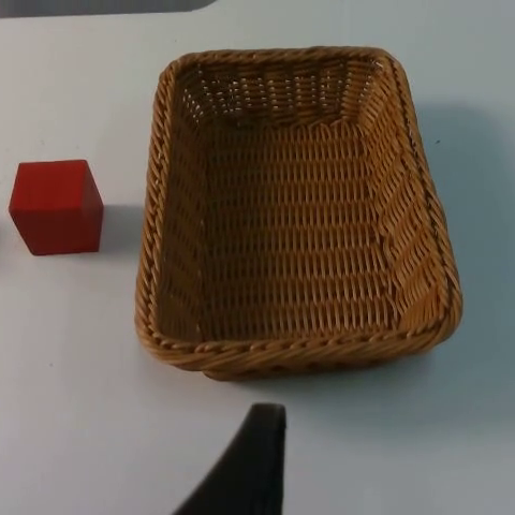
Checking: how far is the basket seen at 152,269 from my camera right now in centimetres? about 41.9cm
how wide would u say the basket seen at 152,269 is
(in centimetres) about 20.6cm
